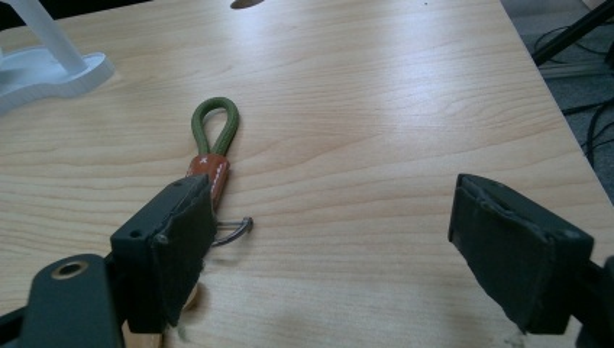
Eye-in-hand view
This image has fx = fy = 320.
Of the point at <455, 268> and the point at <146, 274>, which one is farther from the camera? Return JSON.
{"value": "point at <455, 268>"}

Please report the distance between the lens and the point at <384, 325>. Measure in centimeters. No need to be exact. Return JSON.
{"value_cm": 11}

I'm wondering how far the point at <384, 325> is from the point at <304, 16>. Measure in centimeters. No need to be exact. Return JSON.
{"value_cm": 29}

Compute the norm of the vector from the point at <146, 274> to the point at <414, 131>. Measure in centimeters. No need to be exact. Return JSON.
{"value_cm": 15}

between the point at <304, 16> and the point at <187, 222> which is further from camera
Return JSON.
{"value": "point at <304, 16>"}

